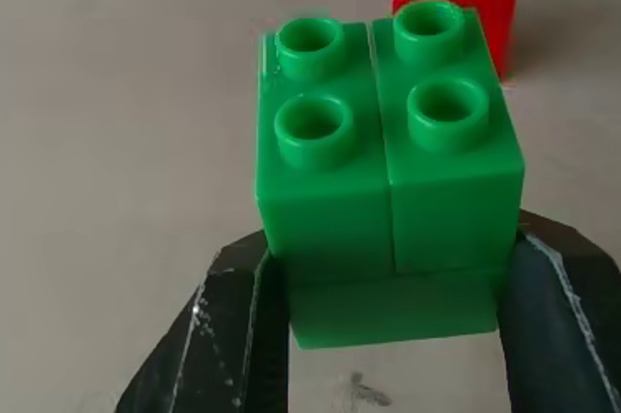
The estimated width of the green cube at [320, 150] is 1.6 centimeters.
